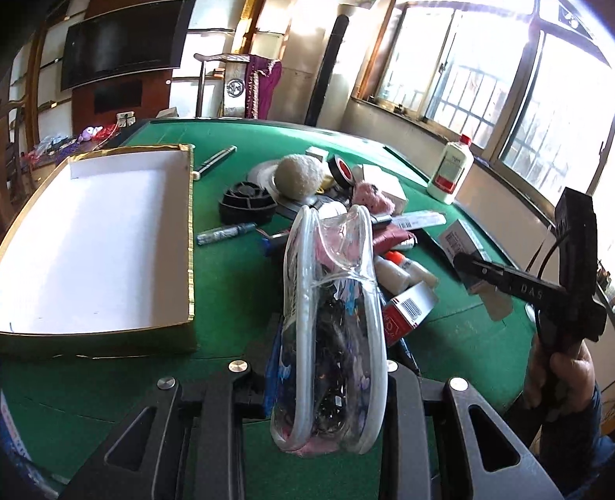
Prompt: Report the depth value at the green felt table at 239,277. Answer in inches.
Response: About 8.6in

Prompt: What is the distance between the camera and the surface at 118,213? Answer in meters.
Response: About 0.225m

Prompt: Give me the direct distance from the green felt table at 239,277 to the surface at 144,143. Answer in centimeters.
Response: About 44.7cm

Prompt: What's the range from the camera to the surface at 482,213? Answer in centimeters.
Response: About 105.8cm

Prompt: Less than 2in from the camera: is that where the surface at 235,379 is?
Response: Nope

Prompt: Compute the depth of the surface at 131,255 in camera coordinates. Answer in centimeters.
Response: About 19.5cm

